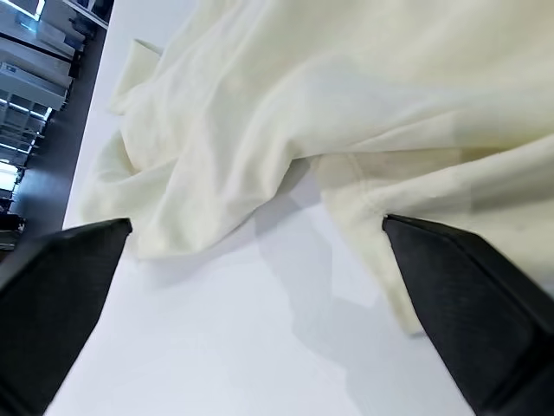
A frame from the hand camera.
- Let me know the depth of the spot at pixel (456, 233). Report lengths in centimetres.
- That's 6.8 cm.
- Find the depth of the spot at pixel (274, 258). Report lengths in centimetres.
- It's 14.8 cm away.
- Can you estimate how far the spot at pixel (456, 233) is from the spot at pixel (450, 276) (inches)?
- roughly 0.4 in
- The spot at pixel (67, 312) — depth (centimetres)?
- Depth: 6.8 cm.
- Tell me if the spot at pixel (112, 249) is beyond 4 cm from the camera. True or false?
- True
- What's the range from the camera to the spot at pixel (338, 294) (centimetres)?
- It's roughly 12.0 cm from the lens.
